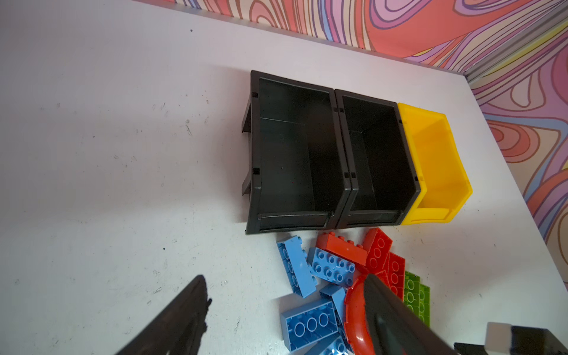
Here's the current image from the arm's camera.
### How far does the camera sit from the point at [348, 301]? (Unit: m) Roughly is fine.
0.24 m

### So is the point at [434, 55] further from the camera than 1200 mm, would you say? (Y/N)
N

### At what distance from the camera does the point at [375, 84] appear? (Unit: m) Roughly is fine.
0.45 m

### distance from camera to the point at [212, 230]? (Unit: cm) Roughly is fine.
25 cm

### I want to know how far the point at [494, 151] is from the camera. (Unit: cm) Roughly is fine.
54 cm

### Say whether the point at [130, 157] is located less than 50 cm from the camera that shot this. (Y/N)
Y

